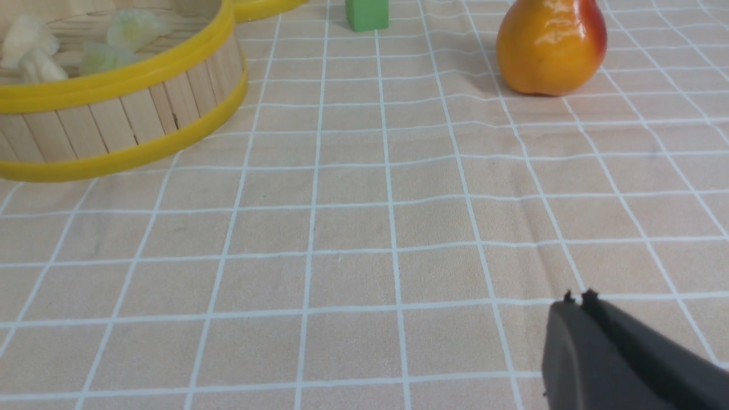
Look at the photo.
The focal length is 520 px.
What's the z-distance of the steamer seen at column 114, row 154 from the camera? 0.337m.
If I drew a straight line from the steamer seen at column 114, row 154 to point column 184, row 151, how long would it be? 0.045m.
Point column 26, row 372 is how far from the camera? 0.244m.
